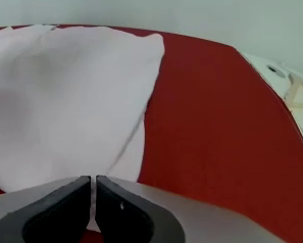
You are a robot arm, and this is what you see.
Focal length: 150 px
* **the spot at x=129, y=42 z distance from camera:** 30.3 cm
* **distance from camera to the spot at x=155, y=103:** 20.8 cm
* **camera-to-spot at x=174, y=128 distance:** 18.5 cm
